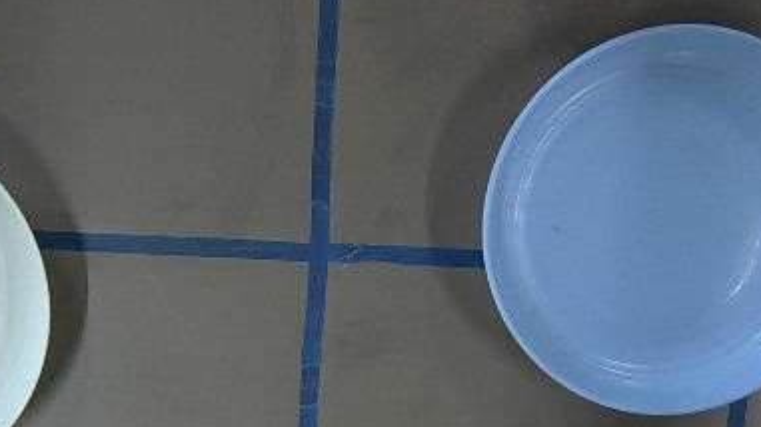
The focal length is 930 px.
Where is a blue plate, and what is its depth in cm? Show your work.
Position in the image: (676, 218)
Edges: (675, 24), (675, 414)
Size in the image = 414 - 24 = 390 px
Real size ≈ 20.1 cm
Distance from the camera = focal length * real size / size in the image = 930 * 20.1 / 390 = 47.9 cm
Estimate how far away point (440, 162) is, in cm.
49.1
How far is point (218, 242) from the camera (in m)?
0.493
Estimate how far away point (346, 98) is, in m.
0.484
